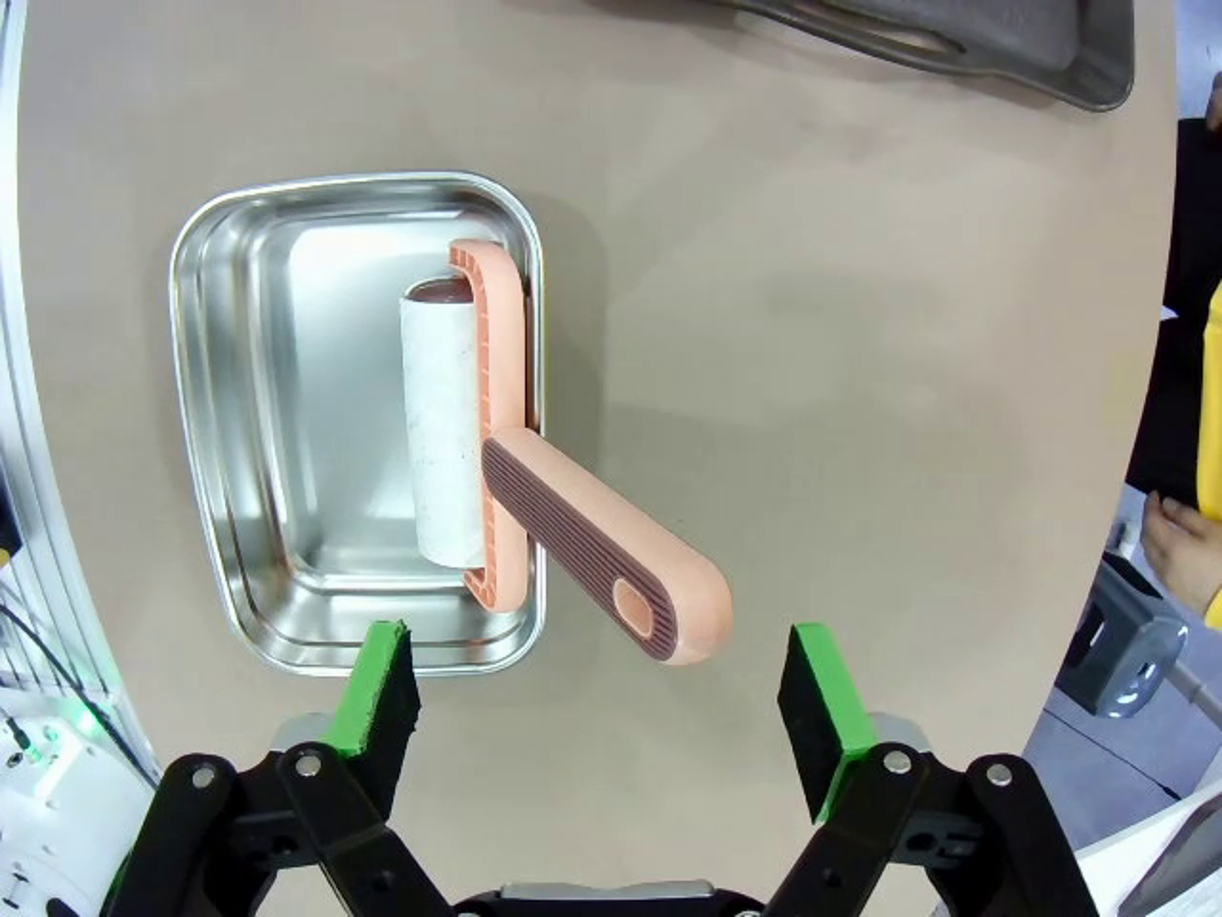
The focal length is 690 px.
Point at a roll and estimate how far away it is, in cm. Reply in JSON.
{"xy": [440, 306], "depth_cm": 21.5}
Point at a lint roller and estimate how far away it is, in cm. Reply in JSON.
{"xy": [652, 581], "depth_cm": 14.0}
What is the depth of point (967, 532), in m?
0.336
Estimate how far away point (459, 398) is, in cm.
22.5
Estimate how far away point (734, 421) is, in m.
0.296
